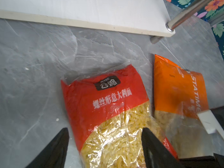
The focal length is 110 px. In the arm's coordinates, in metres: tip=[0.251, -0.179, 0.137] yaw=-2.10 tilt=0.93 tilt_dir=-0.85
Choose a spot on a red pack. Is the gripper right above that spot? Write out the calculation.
Red pack: pixel (108, 108)
Spot straight below the gripper: (84, 129)
Offset right in the image ≈ 0.037 m
Offset up in the image ≈ 0.028 m
Image right, in the arm's axes = (cos(yaw), sin(yaw)) = (cos(-2.10), sin(-2.10)) = (-0.505, -0.863)
Image up, in the arm's axes = (-sin(yaw), cos(yaw)) = (0.863, -0.505)
Move = offset right · image right + offset up · image up = 0.037 · (-0.505, -0.863) + 0.028 · (0.863, -0.505) = (0.005, -0.046) m
Target = tip + move = (0.251, -0.179) + (0.005, -0.046) = (0.256, -0.225) m
Length of the move = √(0.005² + (-0.046)²) = 0.046 m
Lined up (within 0.02 m)? 0.046 ≥ 0.02, so no
